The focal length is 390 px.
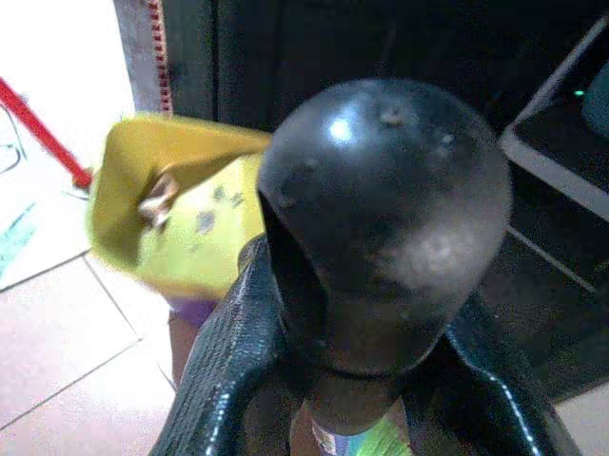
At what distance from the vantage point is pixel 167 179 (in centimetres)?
63.7

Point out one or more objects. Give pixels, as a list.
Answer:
- handle (385, 218)

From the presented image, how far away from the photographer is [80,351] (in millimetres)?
837

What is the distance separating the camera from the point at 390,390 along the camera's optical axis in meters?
0.069

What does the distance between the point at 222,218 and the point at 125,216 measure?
0.143 meters

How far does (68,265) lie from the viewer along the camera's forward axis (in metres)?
0.956

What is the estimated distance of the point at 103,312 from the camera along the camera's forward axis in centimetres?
89.5

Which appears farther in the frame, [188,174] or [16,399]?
[16,399]

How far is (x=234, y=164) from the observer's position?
0.641 meters

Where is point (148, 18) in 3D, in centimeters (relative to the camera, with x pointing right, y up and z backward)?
(-30.5, 39.9, -76.0)

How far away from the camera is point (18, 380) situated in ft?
2.597

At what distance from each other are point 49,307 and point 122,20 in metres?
0.666

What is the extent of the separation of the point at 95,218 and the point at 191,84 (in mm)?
528

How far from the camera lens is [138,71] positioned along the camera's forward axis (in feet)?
2.985

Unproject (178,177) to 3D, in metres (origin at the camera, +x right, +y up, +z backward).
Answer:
(-0.209, 0.074, -0.642)

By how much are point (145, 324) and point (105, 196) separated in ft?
1.523

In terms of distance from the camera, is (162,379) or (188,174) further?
(162,379)

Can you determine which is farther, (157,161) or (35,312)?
(35,312)
